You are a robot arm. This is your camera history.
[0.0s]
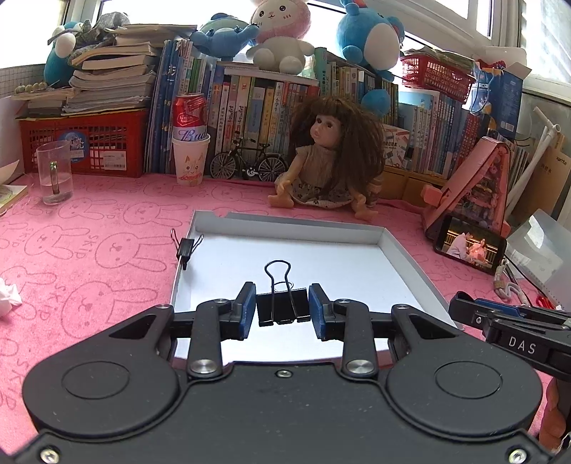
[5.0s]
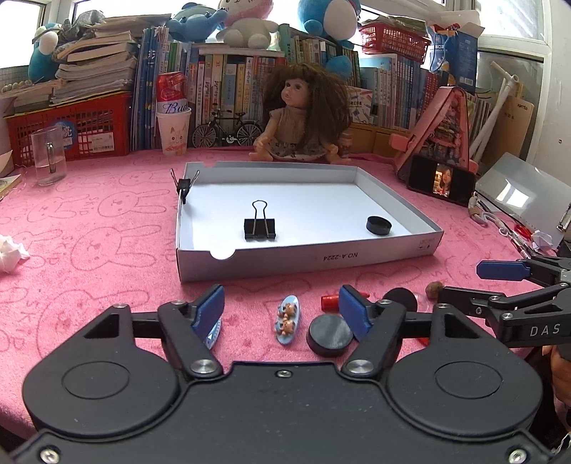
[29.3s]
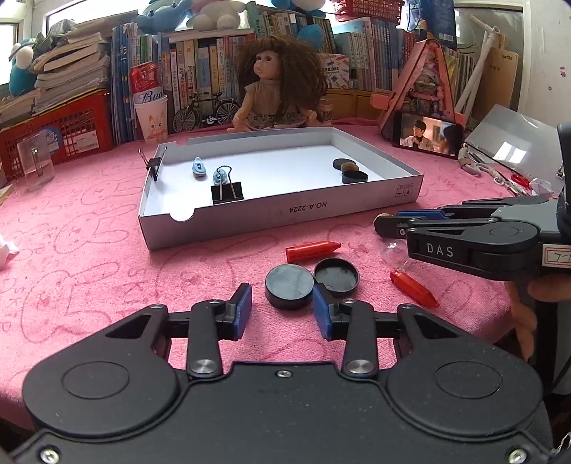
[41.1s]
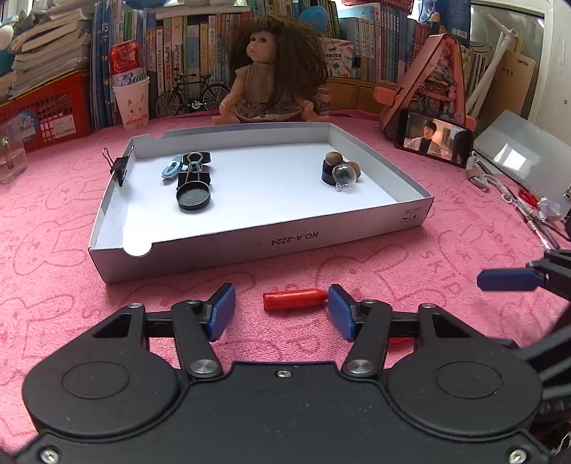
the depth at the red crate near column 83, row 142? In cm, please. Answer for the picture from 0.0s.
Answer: 45.2 cm
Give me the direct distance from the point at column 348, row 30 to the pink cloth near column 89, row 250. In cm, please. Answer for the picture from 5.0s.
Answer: 78.9 cm
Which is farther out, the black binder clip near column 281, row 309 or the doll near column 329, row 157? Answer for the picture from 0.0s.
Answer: the doll
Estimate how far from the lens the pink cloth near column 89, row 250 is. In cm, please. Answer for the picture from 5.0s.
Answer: 22.6 cm
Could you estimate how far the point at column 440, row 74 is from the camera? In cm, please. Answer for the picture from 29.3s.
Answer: 42.0 cm
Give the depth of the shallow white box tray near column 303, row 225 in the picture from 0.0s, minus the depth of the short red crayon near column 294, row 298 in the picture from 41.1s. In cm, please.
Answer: 22.9 cm
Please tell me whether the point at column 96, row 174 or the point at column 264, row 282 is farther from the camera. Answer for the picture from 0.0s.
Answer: the point at column 96, row 174
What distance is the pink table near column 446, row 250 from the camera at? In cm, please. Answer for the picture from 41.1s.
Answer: 22.6 cm
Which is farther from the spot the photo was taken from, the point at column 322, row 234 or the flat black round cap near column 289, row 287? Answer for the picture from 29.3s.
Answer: the point at column 322, row 234
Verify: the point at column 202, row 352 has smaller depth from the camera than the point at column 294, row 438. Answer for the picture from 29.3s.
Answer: no
